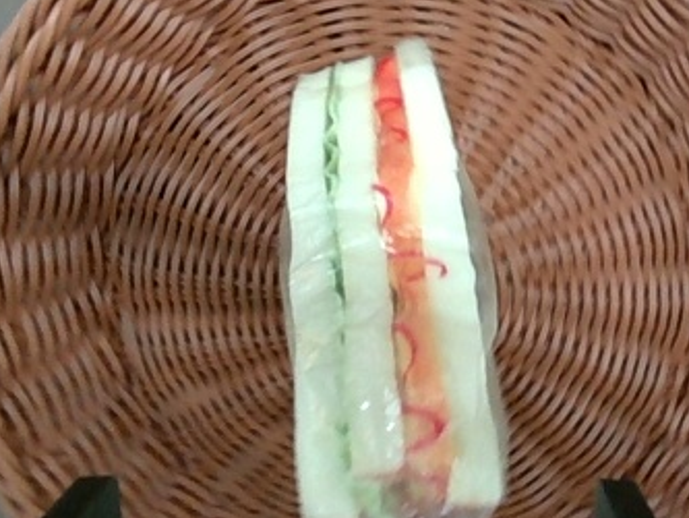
Could you estimate how far the sandwich near (387, 311) is from the camera, in centimeters? Digits only. Answer: 20.3
How far are point (305, 106) and the sandwich near (387, 311) from each other, in centimeters? Digits only. Answer: 8.2
How far from point (425, 150) is point (106, 373), in centimeters? Digits only. Answer: 15.3
How far does point (207, 487) lie from the point of view of this shot, in centimeters? Digits only. Answer: 31.3
32 cm — is point (352, 469) closer than that to the camera? Return a boolean. Answer: True
